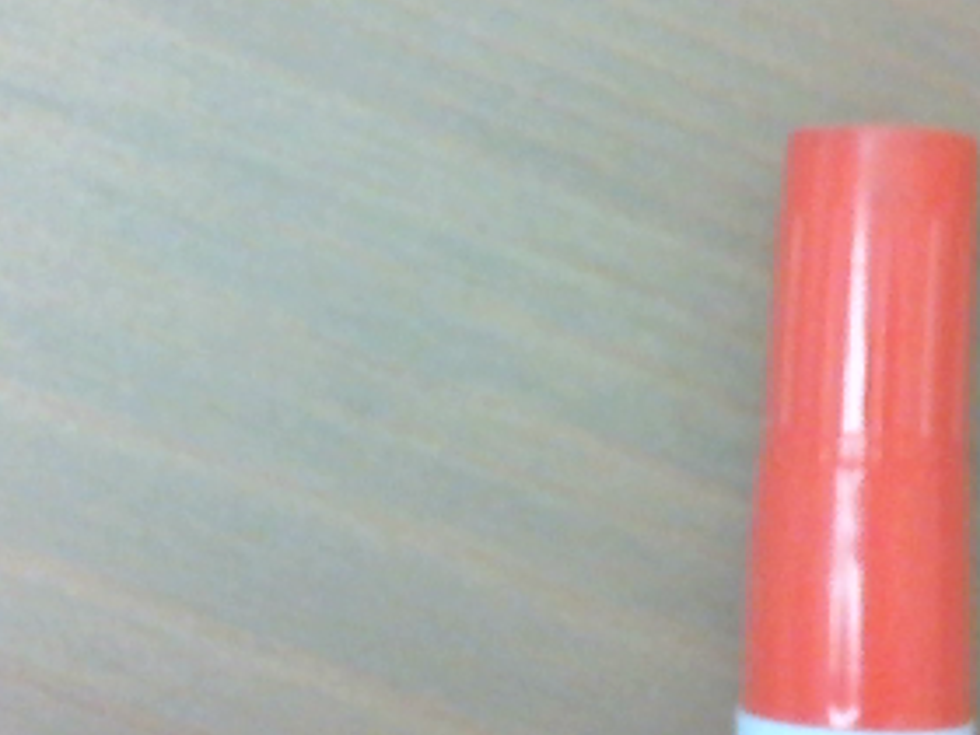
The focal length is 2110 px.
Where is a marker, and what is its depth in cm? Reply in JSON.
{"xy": [855, 729], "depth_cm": 13.6}
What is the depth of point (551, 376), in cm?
15.1
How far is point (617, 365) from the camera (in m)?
0.151
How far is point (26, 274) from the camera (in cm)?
15.0
